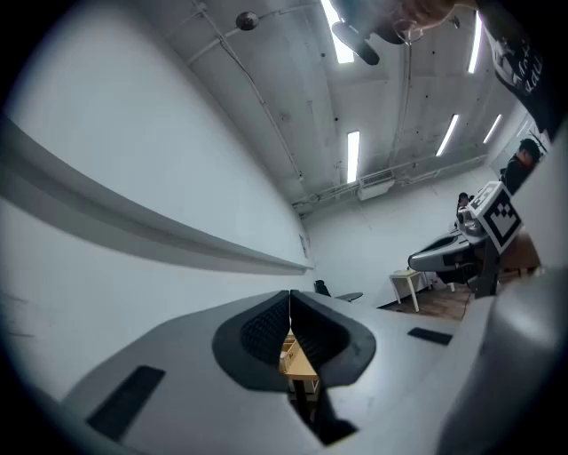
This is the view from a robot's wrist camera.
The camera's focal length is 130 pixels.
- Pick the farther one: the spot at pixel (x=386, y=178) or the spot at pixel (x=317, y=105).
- the spot at pixel (x=386, y=178)
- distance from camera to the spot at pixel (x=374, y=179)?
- 9.9 feet
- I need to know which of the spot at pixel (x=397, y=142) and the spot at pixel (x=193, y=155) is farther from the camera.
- the spot at pixel (x=397, y=142)
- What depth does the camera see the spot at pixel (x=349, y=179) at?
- 8.6 feet
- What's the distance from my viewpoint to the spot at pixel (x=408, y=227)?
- 9.6 feet
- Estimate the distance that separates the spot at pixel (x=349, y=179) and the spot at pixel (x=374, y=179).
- 3.5 feet
